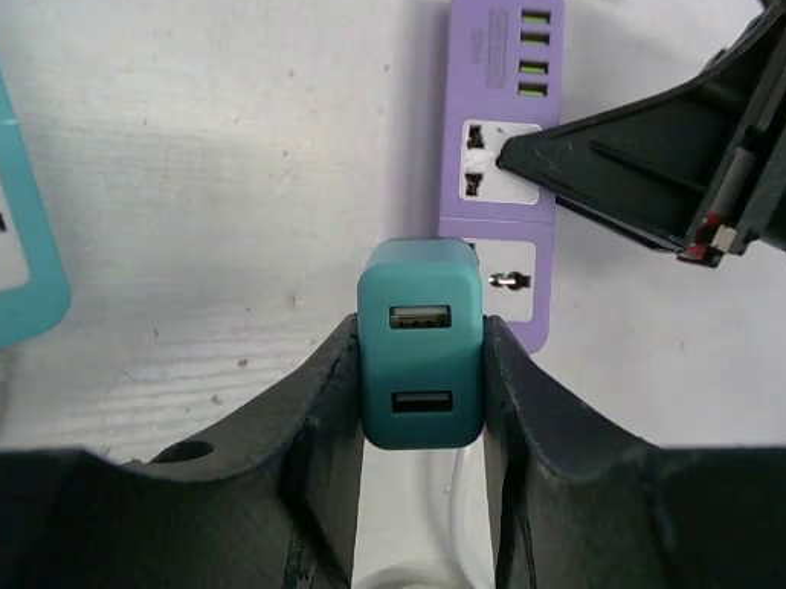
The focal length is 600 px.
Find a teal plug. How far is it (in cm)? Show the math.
Position in the image: (417, 383)
Opposite edges: (420, 240), (420, 449)
Apparent span = 449 − 240 = 209 px
Actual span ≈ 4.5 cm
Depth = focal length × actual span ÷ apparent span = 600 × 4.5 ÷ 209 = 12.9 cm
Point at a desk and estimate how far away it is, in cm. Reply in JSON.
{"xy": [193, 86], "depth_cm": 20.7}
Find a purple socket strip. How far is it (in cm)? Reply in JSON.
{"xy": [489, 28], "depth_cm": 25.0}
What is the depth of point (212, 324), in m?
0.21
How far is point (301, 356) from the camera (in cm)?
23.5
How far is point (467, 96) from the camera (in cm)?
24.9
